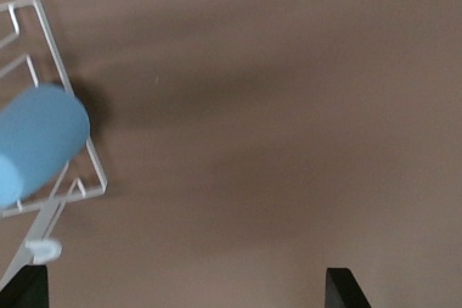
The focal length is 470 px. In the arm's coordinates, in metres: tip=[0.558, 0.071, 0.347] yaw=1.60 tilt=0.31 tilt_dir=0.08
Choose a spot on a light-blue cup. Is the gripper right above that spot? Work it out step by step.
Light-blue cup: pixel (24, 146)
Going straight down, the gripper lands at: (201, 27)
Offset right in the picture ≈ -0.142 m
Offset up in the picture ≈ -0.057 m
Picture right, in the arm's axes = (cos(yaw), sin(yaw)) = (cos(1.60), sin(1.60)) = (-0.029, 1.000)
Picture up, in the arm's axes = (-sin(yaw), cos(yaw)) = (-1.000, -0.029)
Move = offset right · picture right + offset up · picture up = -0.142 · (-0.029, 1.000) + (-0.057) · (-1.000, -0.029) = (0.061, -0.140) m
New position = tip + move = (0.558, 0.071) + (0.061, -0.140) = (0.619, -0.069) m
Length of the move = √(0.061² + (-0.140)²) = 0.153 m
Lined up (within 0.02 m)? 0.153 ≥ 0.02, so no
